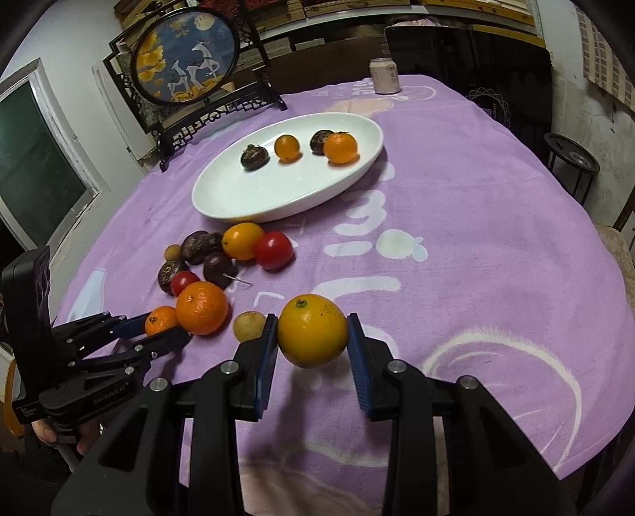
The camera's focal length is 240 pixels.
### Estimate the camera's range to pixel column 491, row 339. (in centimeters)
11.6 cm

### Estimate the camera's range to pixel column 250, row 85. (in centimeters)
53.6 cm

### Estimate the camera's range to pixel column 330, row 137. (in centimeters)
26.0 cm

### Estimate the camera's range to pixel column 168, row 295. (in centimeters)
22.6 cm

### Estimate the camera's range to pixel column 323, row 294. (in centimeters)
18.0 cm

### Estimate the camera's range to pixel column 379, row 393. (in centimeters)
6.8 cm

